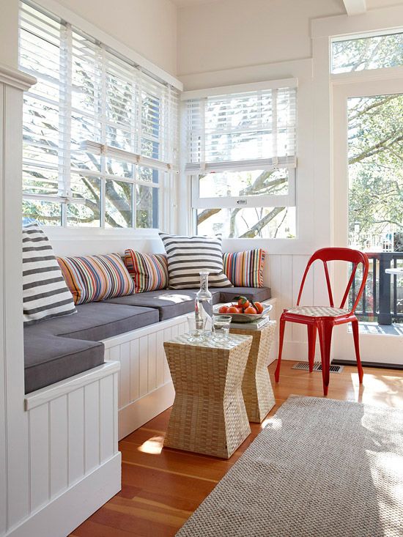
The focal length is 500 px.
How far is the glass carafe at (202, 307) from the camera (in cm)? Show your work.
Endpoints: (205, 269), (205, 338)
True size ≈ 32.7 cm
Size in the image = 338 − 269 = 69 px
Distance = focal length × true size / size in the image = 500 × 32.7 / 69 = 237.0 cm
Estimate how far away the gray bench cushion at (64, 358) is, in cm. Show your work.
Endpoints: (24, 361), (104, 361)
True size ≈ 27.1 cm
Size in the image = 104 − 24 = 80 px
Distance = focal length × true size / size in the image = 500 × 27.1 / 80 = 169.4 cm
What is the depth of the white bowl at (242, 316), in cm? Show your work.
Endpoints: (213, 313), (270, 312)
True size ≈ 30.5 cm
Size in the image = √((270 − 213)² + (313 − 312)²) = 57 px
Distance = focal length × true size / size in the image = 500 × 30.5 / 57 = 267.5 cm
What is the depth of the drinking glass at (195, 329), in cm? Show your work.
Endpoints: (194, 313), (196, 341)
True size ≈ 13.6 cm
Size in the image = √((196 − 194)² + (341 − 313)²) = 28 px
Distance = focal length × true size / size in the image = 500 × 13.6 / 28 = 242.9 cm
